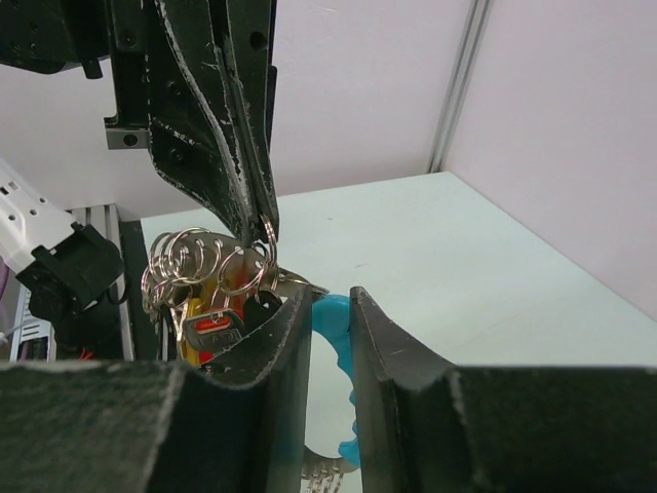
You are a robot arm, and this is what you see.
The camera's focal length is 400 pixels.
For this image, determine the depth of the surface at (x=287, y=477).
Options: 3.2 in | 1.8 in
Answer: 3.2 in
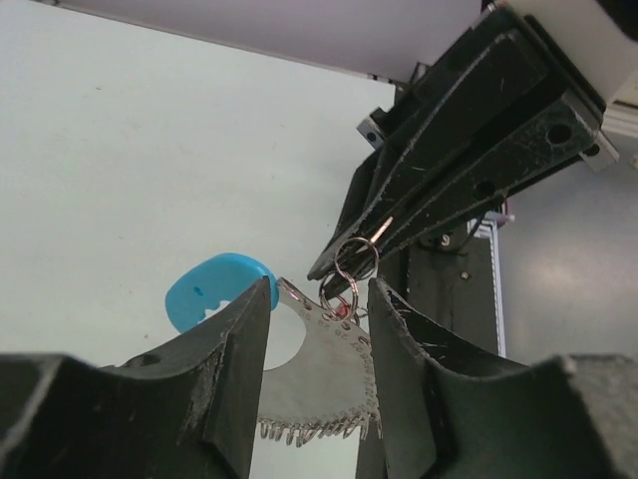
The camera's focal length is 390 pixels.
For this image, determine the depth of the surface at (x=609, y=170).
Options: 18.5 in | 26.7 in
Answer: 26.7 in
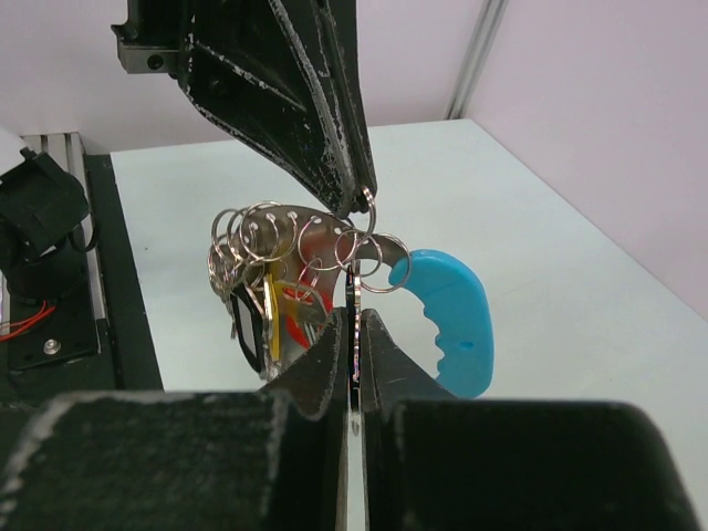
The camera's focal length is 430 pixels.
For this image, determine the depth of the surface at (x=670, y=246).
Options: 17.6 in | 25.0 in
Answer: 25.0 in
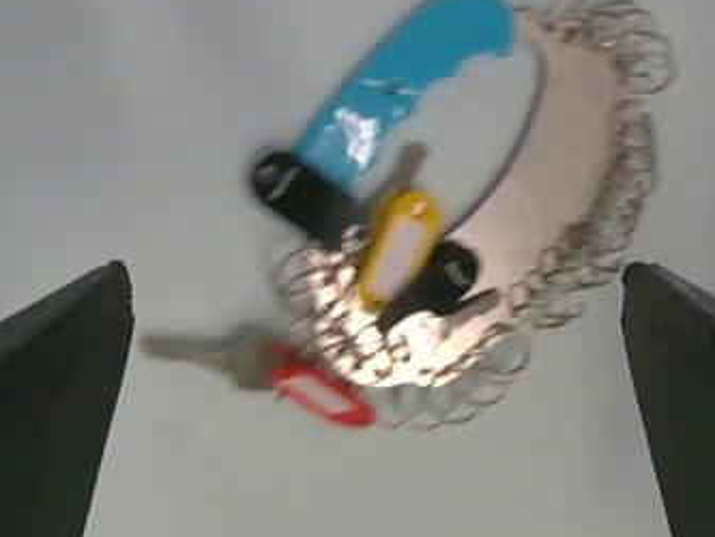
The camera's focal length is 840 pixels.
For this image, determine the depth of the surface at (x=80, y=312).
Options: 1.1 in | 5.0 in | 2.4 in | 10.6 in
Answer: 5.0 in
